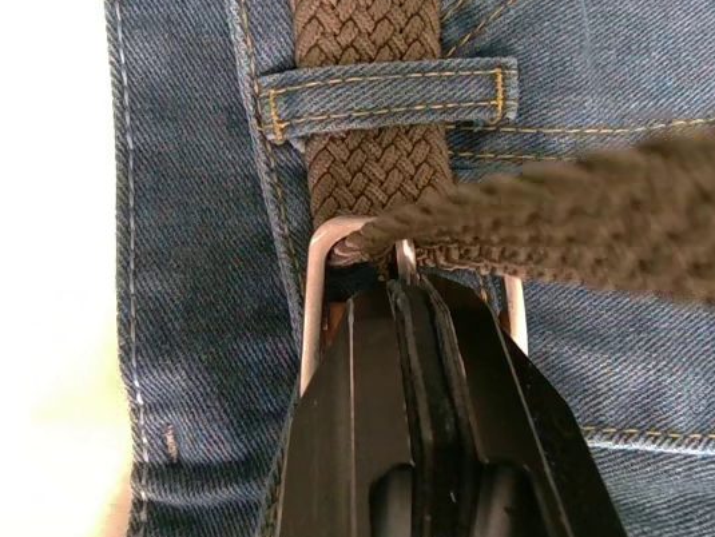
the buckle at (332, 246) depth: 10.2 cm.
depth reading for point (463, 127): 11.3 cm.
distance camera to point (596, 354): 11.0 cm.
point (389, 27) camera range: 10.6 cm.
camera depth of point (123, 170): 11.5 cm.
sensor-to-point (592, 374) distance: 10.9 cm.
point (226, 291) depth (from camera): 11.1 cm.
